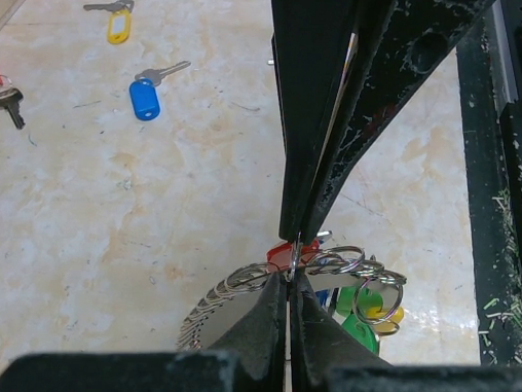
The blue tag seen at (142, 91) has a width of 2.2 centimetres.
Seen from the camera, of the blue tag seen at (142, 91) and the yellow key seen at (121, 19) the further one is the yellow key.
